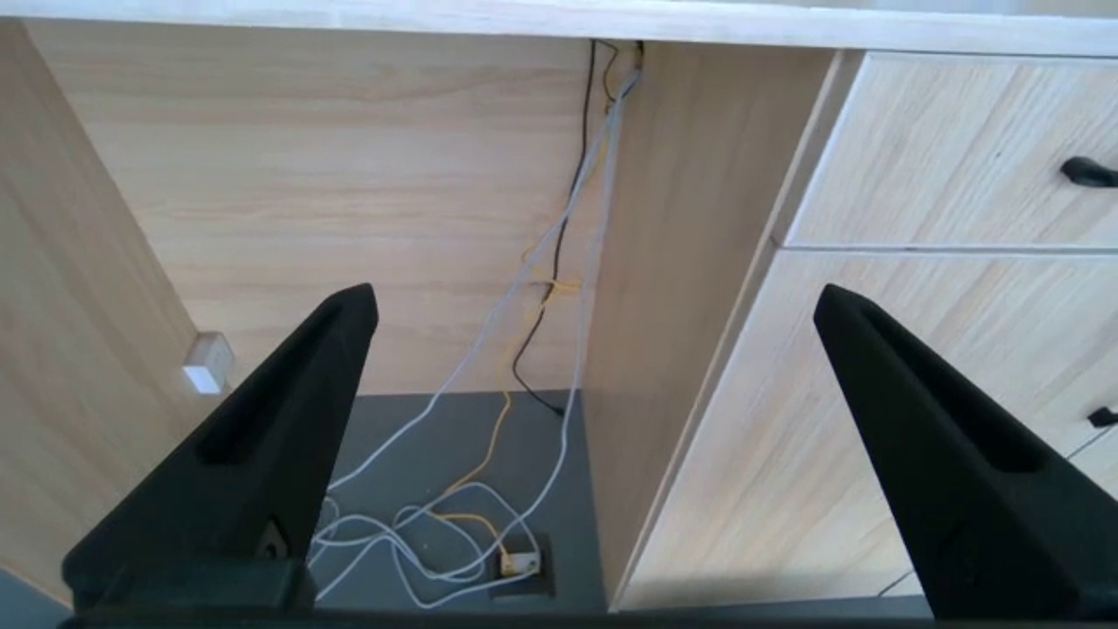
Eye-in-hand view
### Is the right half of the image free of the drawer handle?
no

### Imagine wiping the image blank with a sideways stroke beginning at the left border. Does the small white box at pixel (x=207, y=366) vanish ahead of the centre point?
yes

